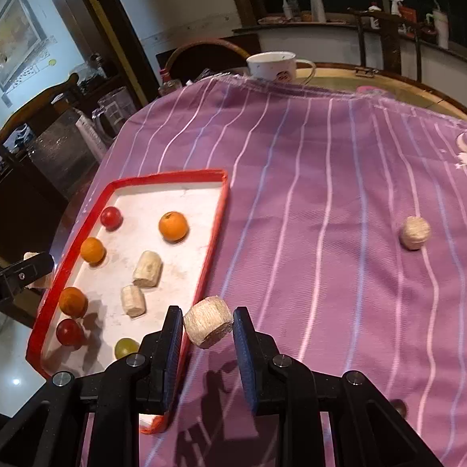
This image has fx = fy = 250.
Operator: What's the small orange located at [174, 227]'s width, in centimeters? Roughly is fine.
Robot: 3 centimeters
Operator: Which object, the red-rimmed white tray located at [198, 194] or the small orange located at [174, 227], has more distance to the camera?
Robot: The red-rimmed white tray
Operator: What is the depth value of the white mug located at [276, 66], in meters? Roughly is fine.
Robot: 0.36 meters
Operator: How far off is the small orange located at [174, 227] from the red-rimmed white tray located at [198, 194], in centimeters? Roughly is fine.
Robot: 8 centimeters
